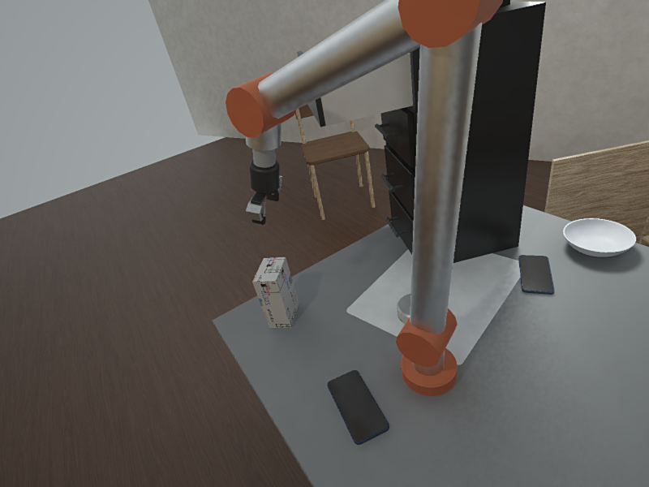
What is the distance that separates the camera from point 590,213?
61.31 inches

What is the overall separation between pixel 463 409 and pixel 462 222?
468 millimetres

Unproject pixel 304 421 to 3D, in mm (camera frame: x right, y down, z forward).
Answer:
(-39, 349, 762)

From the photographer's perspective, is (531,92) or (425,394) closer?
(425,394)

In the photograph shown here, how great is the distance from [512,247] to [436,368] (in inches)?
19.88

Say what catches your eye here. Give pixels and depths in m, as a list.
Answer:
- phone (358, 407): 0.756 m
- bowl (599, 237): 1.039 m
- box (276, 292): 0.917 m

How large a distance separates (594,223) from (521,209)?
0.737ft

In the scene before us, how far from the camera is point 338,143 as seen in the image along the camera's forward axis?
9.121 feet

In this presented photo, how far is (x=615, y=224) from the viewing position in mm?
1020

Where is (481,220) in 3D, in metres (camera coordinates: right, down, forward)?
(0.408, -0.060, 1.009)

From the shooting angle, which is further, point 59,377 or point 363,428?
point 59,377

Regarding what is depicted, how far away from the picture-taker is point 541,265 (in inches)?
38.96

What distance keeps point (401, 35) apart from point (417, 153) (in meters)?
0.144

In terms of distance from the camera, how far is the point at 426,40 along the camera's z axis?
0.406m

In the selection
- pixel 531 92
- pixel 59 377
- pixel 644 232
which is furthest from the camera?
pixel 59 377

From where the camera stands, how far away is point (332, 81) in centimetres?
52.9

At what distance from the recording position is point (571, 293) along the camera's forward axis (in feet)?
2.970

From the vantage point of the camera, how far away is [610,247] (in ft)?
3.283
